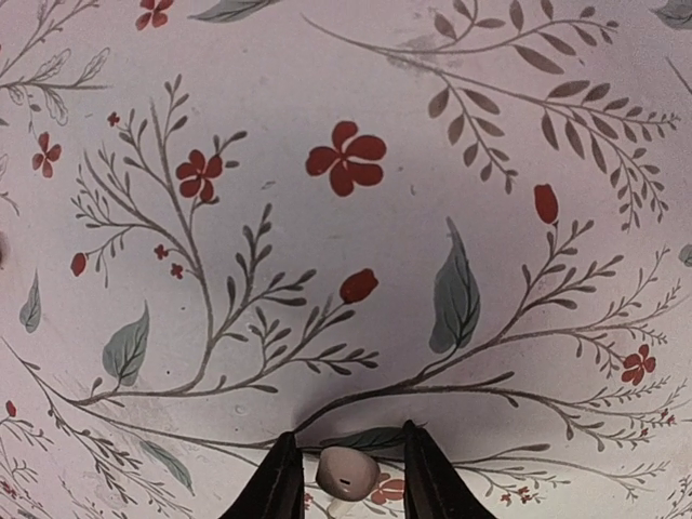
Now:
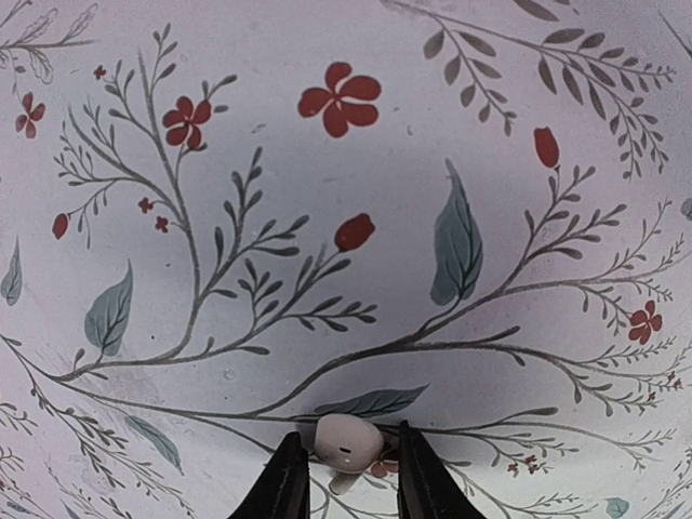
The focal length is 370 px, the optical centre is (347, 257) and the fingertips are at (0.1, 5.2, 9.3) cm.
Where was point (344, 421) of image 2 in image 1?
[345, 453]
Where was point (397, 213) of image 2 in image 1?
[399, 269]
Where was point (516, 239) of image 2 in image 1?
[513, 292]
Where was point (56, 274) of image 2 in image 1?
[75, 308]
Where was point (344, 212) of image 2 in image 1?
[349, 267]
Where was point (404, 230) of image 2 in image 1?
[406, 285]
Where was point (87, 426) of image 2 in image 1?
[102, 447]
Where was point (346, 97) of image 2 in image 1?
[352, 157]
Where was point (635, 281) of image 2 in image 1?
[629, 327]
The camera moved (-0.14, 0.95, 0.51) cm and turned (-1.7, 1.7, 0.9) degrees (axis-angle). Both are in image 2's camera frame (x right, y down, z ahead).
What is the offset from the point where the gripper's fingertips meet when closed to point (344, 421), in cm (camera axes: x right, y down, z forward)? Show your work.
In image 1: (345, 453)
Lens distortion: too large to triangulate
Depth by eye ≈ 8.9 cm
Right of the camera ≈ -0.1 cm
Down from the camera ≈ 4.2 cm
Offset = (right, down, depth) − fingertips = (-0.1, 4.2, 8.9) − (0.1, 5.2, 9.3) = (-0.2, -1.0, -0.4) cm
If I closed now, would that point be between the fingertips? maybe
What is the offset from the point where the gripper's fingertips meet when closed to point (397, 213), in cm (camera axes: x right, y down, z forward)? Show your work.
In image 1: (399, 269)
Lens distortion: small
Corrected for the turn = (399, 269) rotated by (1.7, -1.7, -0.9) degrees = (388, 257)
Parallax in y = 257 − 213 = 44 px
Pixels from centre = 257 − 257 = 0 px
Depth = (focal length × move down − pixels from centre × move ahead) ÷ parallax = (370 × 0.95 − 0 × 0.51) ÷ 44 = (351.5 − 0) ÷ 44 = 351.5 ÷ 44 = 8.0 cm
Right of the camera = (x − centre x) × depth ÷ focal length = (397 − 347) × 8.0 ÷ 370 = 1.1 cm
Down from the camera = (y − centre y) × depth ÷ focal length = (213 − 257) × 8.0 ÷ 370 = -1.0 cm
Offset = (right, down, depth) − fingertips = (1.1, -1.0, 8.0) − (0.1, 5.2, 9.3) = (1.0, -6.2, -1.3) cm
If I closed now, would that point be between the fingertips? no
